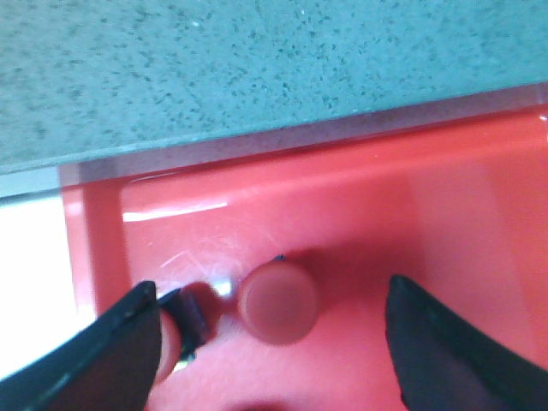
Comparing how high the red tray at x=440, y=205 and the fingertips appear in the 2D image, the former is higher.
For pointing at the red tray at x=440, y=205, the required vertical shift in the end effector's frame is down.
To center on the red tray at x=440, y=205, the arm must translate right.
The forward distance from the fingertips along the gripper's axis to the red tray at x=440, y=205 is 15 centimetres.
